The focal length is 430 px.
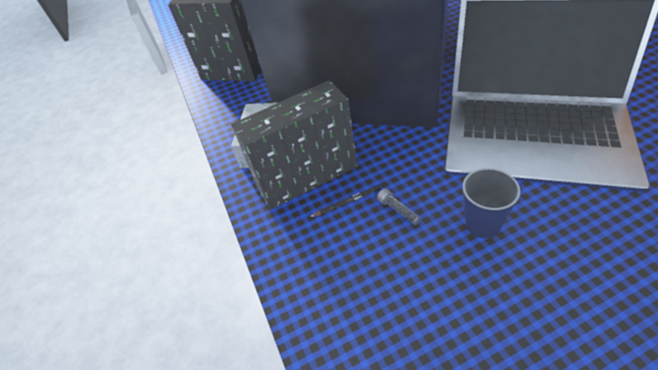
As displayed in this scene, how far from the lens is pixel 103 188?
77.41 inches

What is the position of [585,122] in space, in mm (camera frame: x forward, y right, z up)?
(774, 473, 115)

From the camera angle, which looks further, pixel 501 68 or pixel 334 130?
pixel 501 68

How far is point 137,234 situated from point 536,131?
61.27 inches

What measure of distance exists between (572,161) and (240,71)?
0.732 metres

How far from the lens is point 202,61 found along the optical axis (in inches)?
40.29

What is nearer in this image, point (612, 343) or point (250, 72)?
point (612, 343)

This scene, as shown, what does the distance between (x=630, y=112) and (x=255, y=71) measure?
0.795 m

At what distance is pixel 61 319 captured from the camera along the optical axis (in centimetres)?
155.2

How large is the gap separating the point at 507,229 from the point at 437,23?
346mm

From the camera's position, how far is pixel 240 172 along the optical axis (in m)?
0.837

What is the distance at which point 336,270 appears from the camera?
0.665 m

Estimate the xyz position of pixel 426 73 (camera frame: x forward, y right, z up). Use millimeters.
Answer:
(750, 173, 198)

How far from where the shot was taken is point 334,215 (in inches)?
28.95

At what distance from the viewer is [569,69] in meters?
0.788

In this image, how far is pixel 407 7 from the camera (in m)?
0.665

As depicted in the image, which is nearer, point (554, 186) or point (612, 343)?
point (612, 343)
